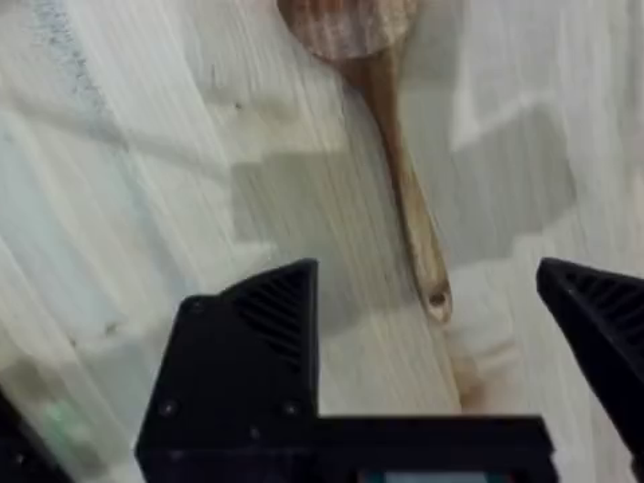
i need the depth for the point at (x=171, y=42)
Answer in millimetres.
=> 243
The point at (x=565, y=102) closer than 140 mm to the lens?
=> No
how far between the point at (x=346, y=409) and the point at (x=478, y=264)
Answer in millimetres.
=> 137
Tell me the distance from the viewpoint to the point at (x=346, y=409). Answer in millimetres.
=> 344
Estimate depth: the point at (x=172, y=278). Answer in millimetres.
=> 294
